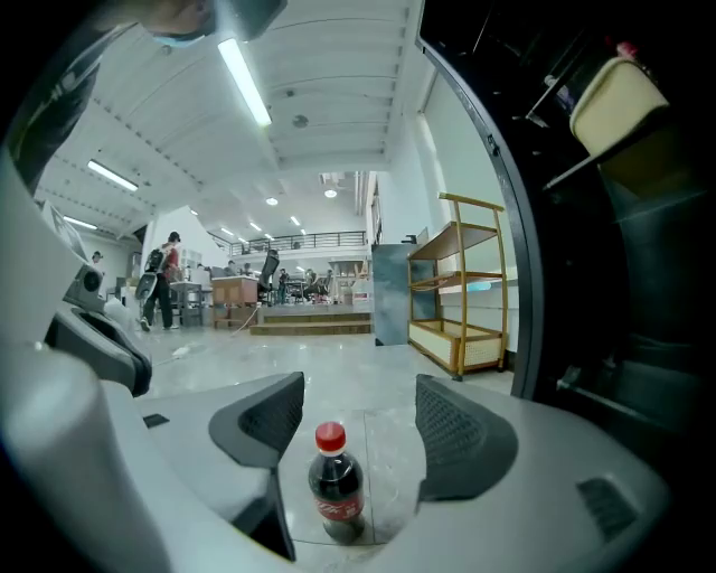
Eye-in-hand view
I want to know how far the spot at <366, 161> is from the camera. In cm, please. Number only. 258.9
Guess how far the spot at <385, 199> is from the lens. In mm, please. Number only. 3069
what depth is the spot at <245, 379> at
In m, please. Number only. 0.691
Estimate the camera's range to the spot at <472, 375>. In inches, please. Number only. 25.7
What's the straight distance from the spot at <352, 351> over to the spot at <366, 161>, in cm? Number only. 306.2
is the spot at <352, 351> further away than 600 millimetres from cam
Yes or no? yes
